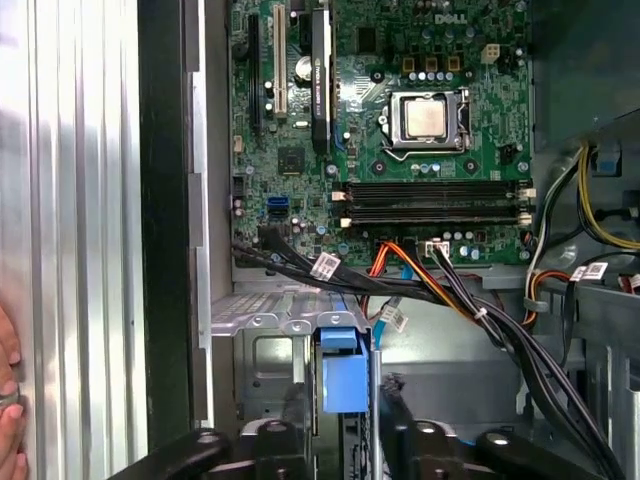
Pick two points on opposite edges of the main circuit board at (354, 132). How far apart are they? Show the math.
Actual size ≈ 24.3 cm
Endpoints: (232, 133), (529, 131)
Size in pixels = √((529 - 232)² + (133 - 131)²) = 297 px
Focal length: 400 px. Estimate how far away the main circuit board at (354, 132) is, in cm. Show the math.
Depth = focal length · actual size / size in pixels = 400 · 24.3 / 297 = 32.7 cm
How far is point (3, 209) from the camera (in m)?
0.339
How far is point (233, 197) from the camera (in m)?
0.312
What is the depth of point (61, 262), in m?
0.339
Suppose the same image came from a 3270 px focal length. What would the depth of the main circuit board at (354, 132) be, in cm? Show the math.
Depth = focal length · actual size / size in pixels = 3270 · 24.3 / 297 = 267.5 cm
